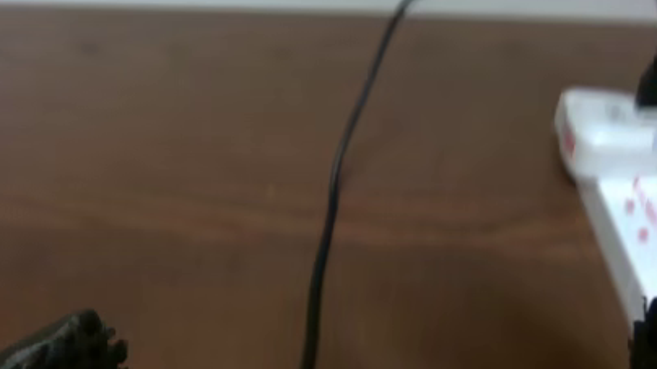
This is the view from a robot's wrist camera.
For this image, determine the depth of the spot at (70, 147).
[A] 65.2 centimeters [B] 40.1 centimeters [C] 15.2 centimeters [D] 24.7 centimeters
B
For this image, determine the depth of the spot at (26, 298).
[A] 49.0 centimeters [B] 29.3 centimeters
B
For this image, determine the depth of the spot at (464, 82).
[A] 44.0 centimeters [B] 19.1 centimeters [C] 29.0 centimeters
A
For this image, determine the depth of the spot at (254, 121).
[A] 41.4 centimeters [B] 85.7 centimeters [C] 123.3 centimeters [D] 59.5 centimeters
A
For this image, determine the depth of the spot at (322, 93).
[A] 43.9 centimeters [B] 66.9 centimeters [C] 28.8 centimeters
A
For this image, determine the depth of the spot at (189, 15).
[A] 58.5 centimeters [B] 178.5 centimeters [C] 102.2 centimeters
A
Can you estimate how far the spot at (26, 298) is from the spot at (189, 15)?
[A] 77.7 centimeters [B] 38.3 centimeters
B
